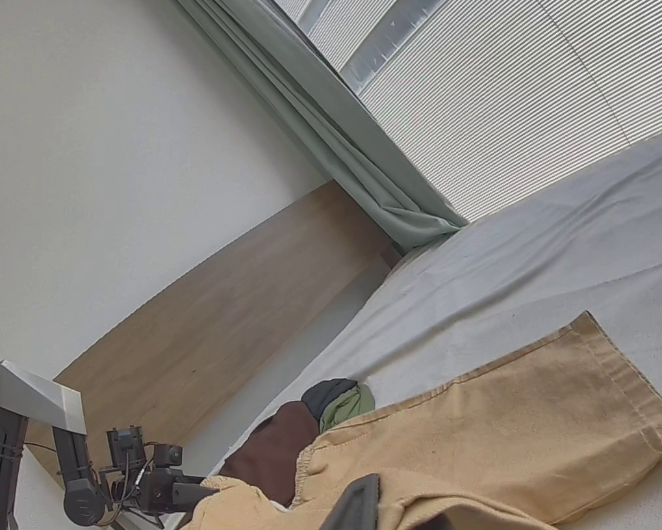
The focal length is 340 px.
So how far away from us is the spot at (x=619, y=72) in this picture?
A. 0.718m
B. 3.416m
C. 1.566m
A. 0.718m
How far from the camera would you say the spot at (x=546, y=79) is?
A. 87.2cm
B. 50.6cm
A. 87.2cm
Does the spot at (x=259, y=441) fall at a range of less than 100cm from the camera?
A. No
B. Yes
B. Yes
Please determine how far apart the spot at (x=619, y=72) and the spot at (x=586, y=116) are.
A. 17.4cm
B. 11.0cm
A. 17.4cm
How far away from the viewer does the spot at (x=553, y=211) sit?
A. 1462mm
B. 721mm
B. 721mm
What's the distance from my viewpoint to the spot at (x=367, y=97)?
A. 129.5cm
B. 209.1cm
A. 129.5cm
